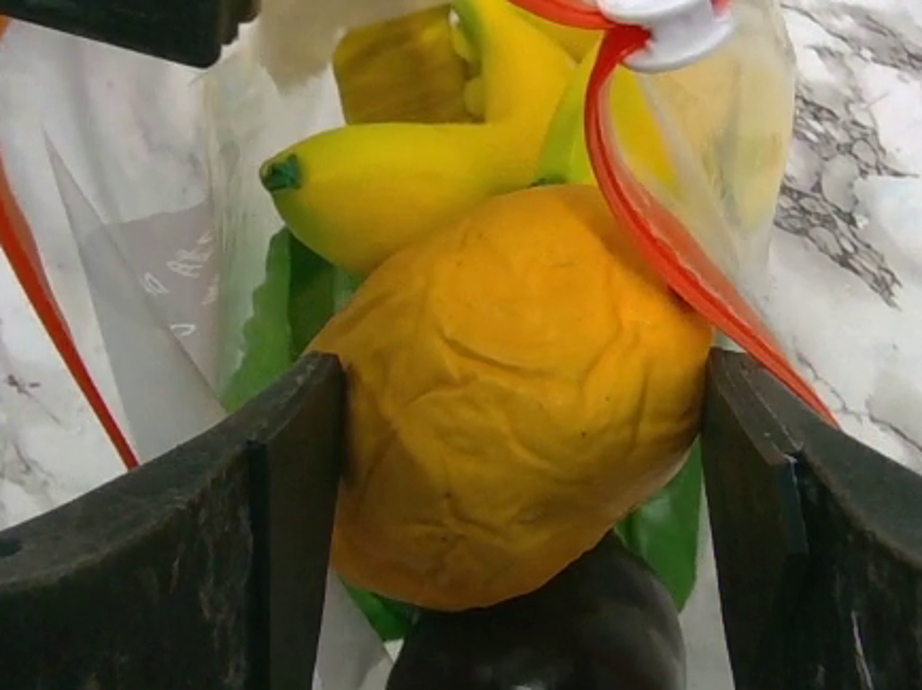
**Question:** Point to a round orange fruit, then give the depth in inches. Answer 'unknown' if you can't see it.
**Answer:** (515, 389), 5 inches

